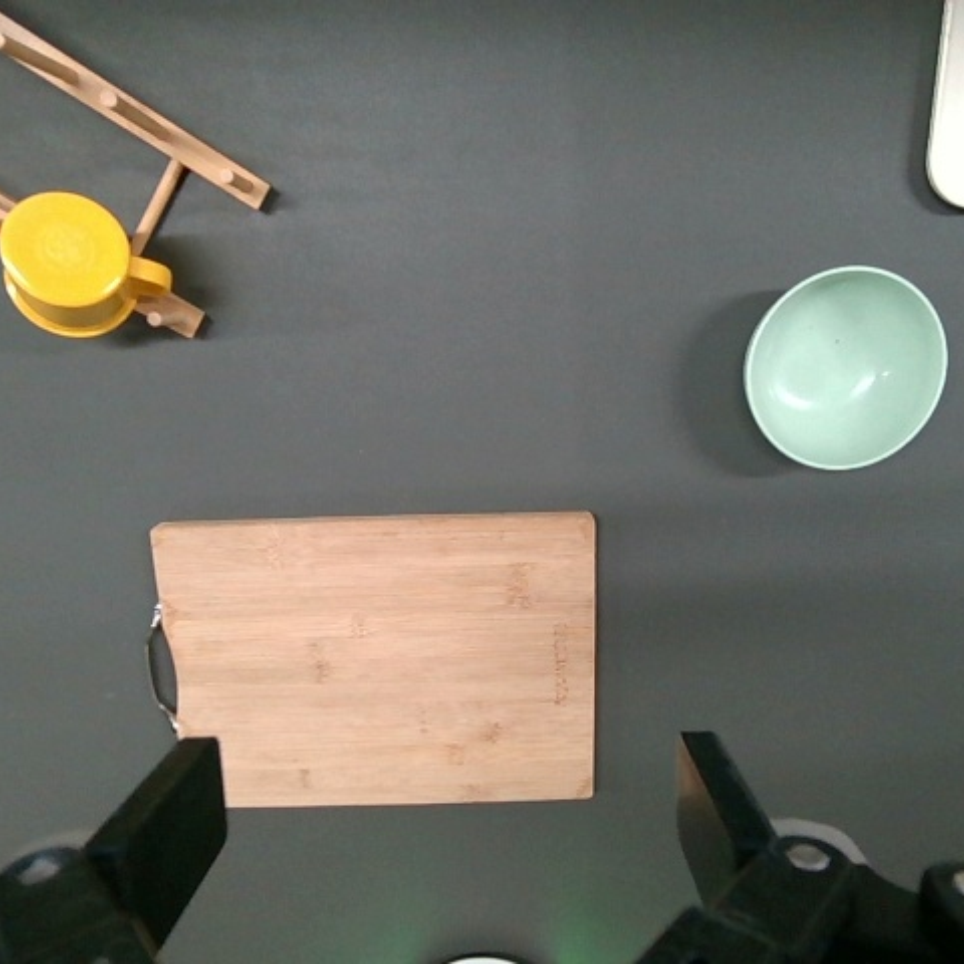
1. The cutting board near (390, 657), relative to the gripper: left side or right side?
left
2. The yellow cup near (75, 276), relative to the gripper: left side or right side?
left
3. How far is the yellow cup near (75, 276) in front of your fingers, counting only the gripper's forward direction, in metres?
approx. 0.293 m
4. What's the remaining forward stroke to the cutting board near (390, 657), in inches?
approx. 16.7 in
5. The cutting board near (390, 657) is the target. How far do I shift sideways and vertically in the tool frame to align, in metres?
left by 0.076 m / down by 0.103 m
